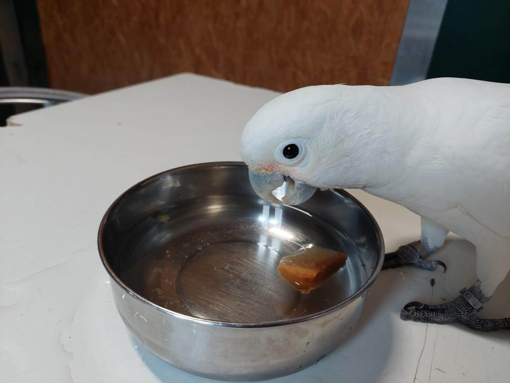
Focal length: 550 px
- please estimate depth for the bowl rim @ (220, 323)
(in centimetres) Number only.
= 22.0
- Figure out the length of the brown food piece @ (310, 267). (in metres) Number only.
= 0.037
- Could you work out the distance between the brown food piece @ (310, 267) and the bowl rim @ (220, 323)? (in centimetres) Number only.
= 8.1
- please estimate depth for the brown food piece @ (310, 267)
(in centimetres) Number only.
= 28.7
